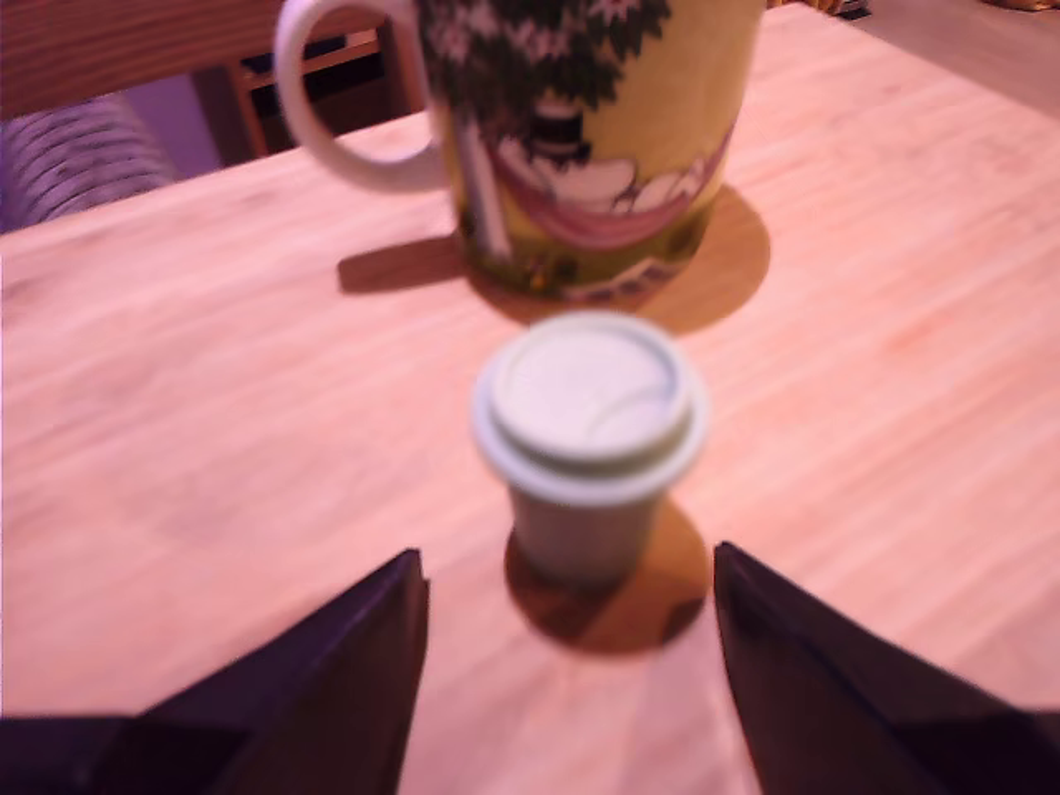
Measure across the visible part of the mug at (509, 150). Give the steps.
Actual size ≈ 9.7 cm
Opposite edges: (308, 150), (727, 150)
Size in pixels = 727 − 308 = 419 px
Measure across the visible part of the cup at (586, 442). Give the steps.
Actual size ≈ 3.3 cm
Opposite edges: (478, 383), (666, 487)
Size in pixels = √((666 − 478)² + (487 − 383)²) = 215 px
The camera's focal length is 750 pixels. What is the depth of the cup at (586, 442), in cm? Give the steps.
Distance = focal length × actual size / size in pixels = 750 × 3.3 / 215 = 11.5 cm
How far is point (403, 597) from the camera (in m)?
0.113
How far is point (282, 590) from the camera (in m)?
0.137
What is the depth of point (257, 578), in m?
0.139
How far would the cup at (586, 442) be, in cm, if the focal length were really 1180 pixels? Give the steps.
Distance = focal length × actual size / size in pixels = 1180 × 3.3 / 215 = 18.1 cm
